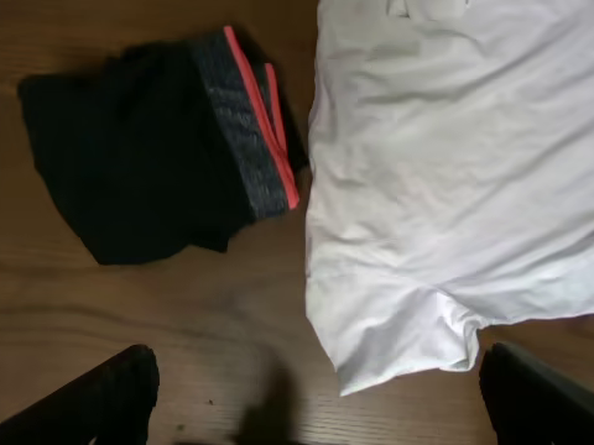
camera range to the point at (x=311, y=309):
44 centimeters
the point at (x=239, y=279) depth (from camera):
45 centimeters
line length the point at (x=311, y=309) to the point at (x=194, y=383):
15 centimeters
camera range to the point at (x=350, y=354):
43 centimeters
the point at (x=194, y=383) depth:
44 centimeters
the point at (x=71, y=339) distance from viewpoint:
45 centimeters
